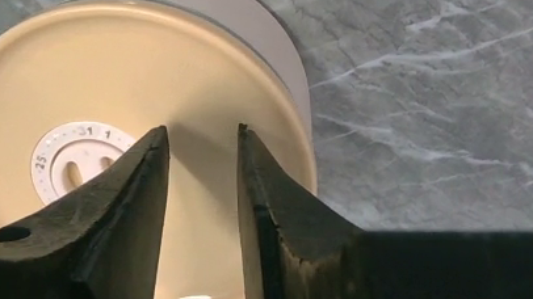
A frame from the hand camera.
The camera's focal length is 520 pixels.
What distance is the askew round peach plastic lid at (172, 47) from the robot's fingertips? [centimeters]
About 2.9cm
